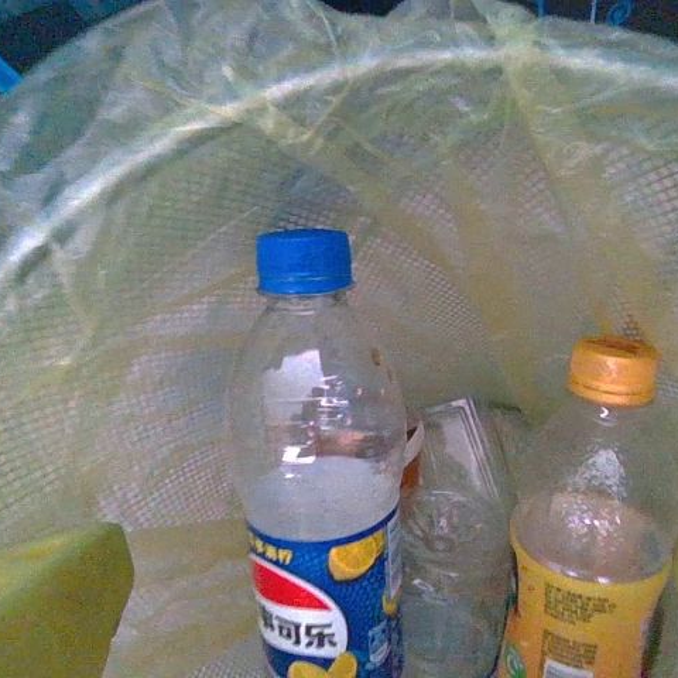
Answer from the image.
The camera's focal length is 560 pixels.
* **the bin liner side-to-side offset from the gripper axis:** right 41 millimeters
* **forward end effector travel left to the bin liner:** 99 millimeters
